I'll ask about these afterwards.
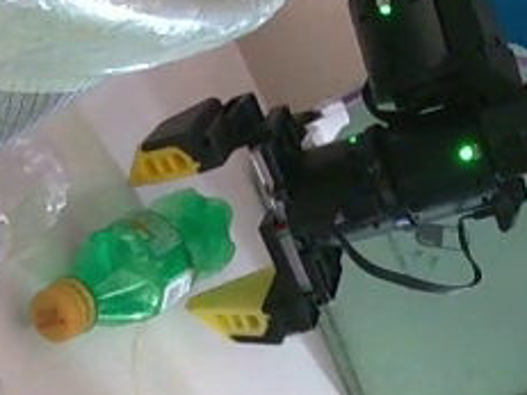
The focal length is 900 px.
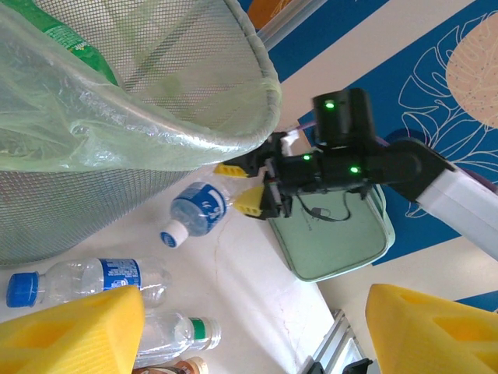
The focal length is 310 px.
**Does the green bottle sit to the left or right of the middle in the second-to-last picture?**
left

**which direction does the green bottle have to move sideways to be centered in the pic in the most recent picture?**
right

